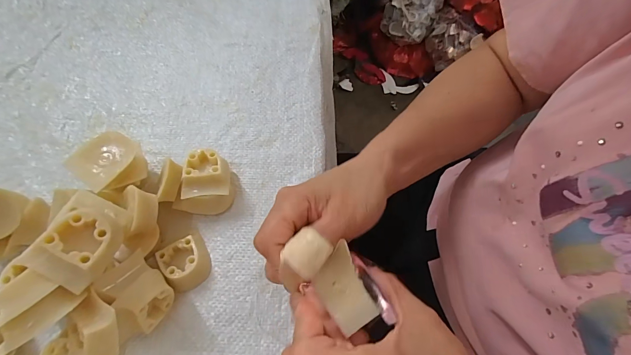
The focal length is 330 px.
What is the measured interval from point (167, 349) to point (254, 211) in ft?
0.397

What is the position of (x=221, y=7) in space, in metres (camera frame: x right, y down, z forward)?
(-0.113, -0.204, 0.391)

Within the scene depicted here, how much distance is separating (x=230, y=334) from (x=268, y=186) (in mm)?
123

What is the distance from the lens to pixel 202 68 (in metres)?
0.355

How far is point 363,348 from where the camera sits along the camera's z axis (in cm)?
15.5

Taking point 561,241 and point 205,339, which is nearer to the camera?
point 561,241

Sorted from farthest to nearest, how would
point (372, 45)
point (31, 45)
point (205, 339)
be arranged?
1. point (372, 45)
2. point (31, 45)
3. point (205, 339)

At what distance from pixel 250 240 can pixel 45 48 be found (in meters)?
0.330

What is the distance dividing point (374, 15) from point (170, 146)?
3.811 feet

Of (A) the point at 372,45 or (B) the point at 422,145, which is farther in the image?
(A) the point at 372,45

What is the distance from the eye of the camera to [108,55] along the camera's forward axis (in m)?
0.362

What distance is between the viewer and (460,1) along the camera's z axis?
110.1 centimetres

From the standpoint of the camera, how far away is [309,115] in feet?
1.078

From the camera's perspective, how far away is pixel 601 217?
186 mm

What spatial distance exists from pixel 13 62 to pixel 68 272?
308 mm

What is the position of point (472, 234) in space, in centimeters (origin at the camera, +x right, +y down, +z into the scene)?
(13.3, 4.8, 27.5)

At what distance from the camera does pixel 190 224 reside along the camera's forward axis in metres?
0.283

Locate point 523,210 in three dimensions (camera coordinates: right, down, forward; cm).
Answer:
(15.1, 2.4, 23.7)

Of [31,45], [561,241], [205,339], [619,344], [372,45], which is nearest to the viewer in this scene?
[619,344]

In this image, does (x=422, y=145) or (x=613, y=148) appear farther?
(x=422, y=145)

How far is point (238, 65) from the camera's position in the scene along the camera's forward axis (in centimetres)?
35.7

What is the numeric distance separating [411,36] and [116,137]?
1.123 metres

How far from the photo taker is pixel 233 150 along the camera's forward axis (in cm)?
31.2
